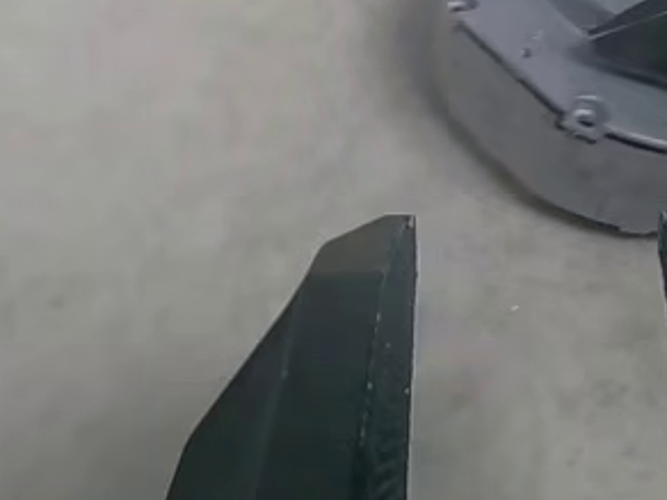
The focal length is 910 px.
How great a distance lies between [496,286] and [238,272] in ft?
0.145

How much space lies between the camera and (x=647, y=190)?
14.9 cm

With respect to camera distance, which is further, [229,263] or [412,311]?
[229,263]

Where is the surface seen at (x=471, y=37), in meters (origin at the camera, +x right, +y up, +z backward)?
(0.024, 0.037, -0.154)

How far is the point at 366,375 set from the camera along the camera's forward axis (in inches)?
2.78

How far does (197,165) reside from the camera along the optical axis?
17.0cm

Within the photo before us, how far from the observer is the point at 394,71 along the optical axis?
186 millimetres

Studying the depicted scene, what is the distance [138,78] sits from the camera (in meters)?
0.183

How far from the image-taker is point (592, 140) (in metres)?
0.143

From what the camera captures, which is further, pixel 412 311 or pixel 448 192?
pixel 448 192

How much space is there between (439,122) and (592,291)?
0.047 metres

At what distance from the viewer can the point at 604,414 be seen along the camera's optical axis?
0.462 feet

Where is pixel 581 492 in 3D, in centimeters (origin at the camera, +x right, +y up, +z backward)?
(3.7, -3.6, -13.3)

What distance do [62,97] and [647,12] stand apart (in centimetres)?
11.1

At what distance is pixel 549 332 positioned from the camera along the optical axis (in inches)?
5.92

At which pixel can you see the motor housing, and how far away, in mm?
[558,144], 149 mm

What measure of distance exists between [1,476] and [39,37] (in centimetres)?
9.3

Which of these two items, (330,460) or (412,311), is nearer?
(330,460)
